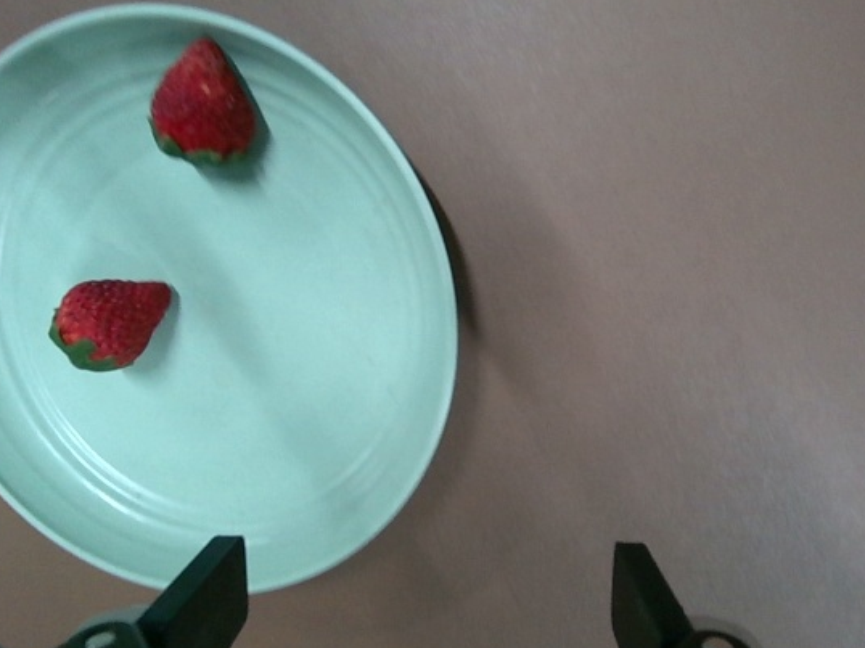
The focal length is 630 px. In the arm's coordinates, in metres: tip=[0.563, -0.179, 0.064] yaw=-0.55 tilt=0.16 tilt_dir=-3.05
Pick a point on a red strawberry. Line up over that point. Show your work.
Red strawberry: at (105, 322)
Spot straight below the gripper: (466, 474)
Error right in the picture ≈ -0.117 m
Error up in the picture ≈ 0.062 m
Picture right, in the arm's axes = (cos(yaw), sin(yaw)) = (cos(-0.55), sin(-0.55)) = (0.853, -0.523)
Picture up, in the arm's axes = (-sin(yaw), cos(yaw)) = (0.523, 0.853)
Move = error right · picture right + error up · picture up = -0.117 · (0.853, -0.523) + 0.062 · (0.523, 0.853) = (-0.067, 0.114) m
Goal = tip + move = (0.563, -0.179) + (-0.067, 0.114) = (0.496, -0.065) m
Distance to move = √((-0.067)² + 0.114²) = 0.132 m
Lined up before moving (within 0.02 m)? 0.132 ≥ 0.02, so no
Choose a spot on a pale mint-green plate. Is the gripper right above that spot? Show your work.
Pale mint-green plate: at (277, 418)
Spot straight below the gripper: (466, 474)
Error right in the picture ≈ -0.071 m
Error up in the picture ≈ 0.021 m
Picture right, in the arm's axes = (cos(yaw), sin(yaw)) = (cos(-0.55), sin(-0.55)) = (0.853, -0.523)
Picture up, in the arm's axes = (-sin(yaw), cos(yaw)) = (0.523, 0.853)
Move = error right · picture right + error up · picture up = -0.071 · (0.853, -0.523) + 0.021 · (0.523, 0.853) = (-0.050, 0.055) m
Goal = tip + move = (0.563, -0.179) + (-0.050, 0.055) = (0.513, -0.124) m
Distance to move = √((-0.050)² + 0.055²) = 0.074 m
Lined up (within 0.02 m)? 0.074 ≥ 0.02, so no
